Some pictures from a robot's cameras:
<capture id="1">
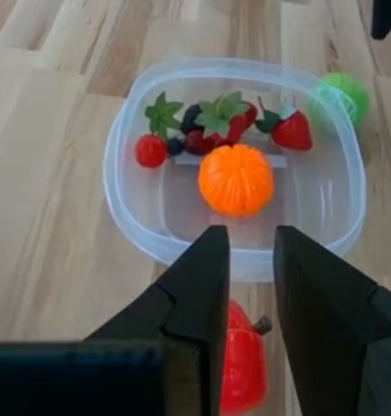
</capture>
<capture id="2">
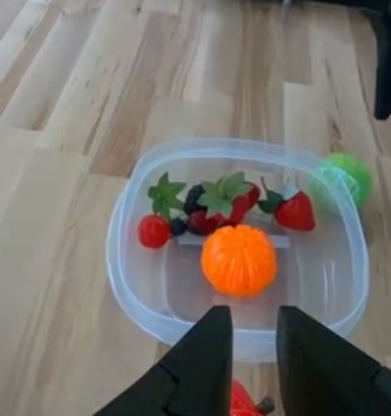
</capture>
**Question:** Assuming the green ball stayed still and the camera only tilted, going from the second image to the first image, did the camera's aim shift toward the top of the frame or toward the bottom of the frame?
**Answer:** toward the bottom of the frame

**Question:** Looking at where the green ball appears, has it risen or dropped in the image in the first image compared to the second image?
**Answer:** risen

